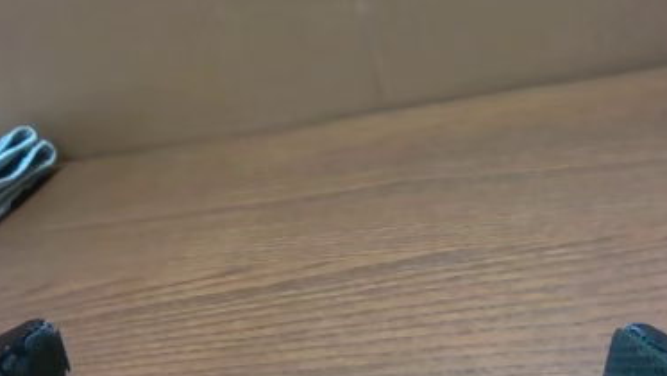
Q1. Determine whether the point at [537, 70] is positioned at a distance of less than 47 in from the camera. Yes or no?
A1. yes

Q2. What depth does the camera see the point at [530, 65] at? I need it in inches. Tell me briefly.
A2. From the viewpoint of this photo, the point at [530, 65] is 23.2 in away.

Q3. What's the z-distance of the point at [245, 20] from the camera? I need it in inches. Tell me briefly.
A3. From the viewpoint of this photo, the point at [245, 20] is 24.0 in away.

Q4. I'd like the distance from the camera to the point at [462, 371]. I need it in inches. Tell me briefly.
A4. From the lens, the point at [462, 371] is about 12.6 in away.

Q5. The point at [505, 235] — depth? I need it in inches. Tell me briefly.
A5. Relative to the camera, the point at [505, 235] sits at a depth of 16.0 in.

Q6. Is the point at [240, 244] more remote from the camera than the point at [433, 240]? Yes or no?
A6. yes

